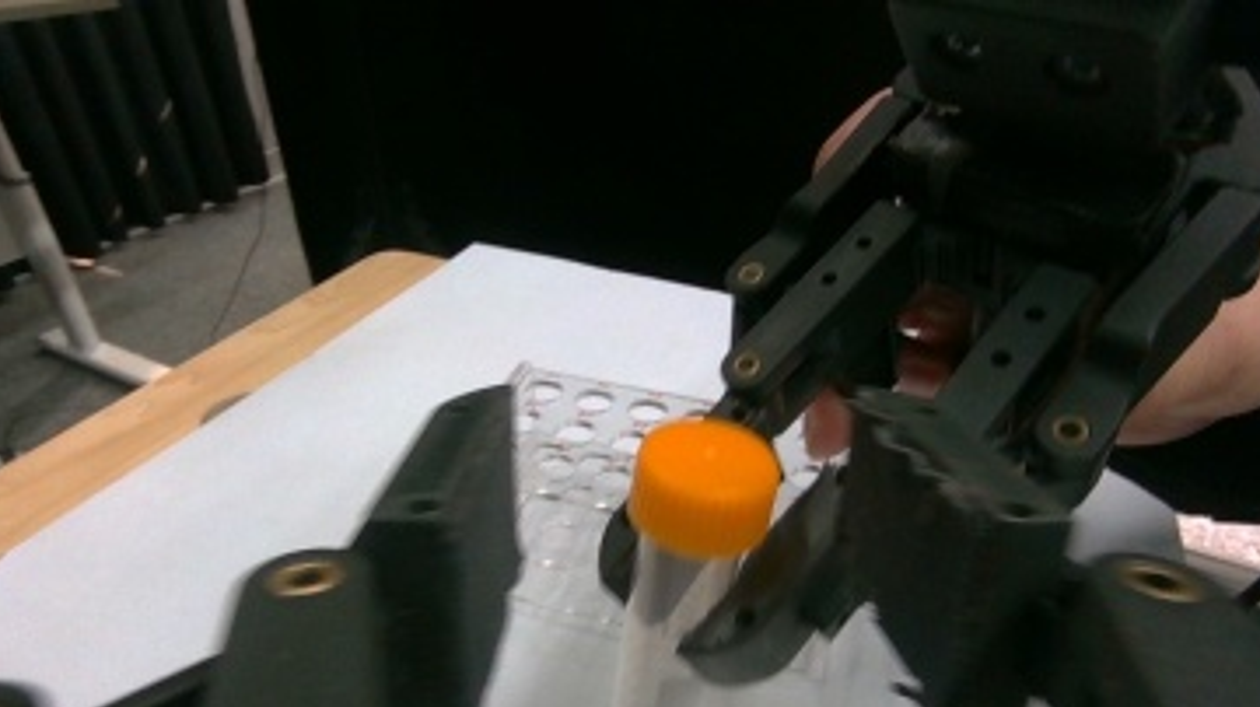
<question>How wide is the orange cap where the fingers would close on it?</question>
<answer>about 19 millimeters</answer>
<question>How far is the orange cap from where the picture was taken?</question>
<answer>about 106 millimeters</answer>
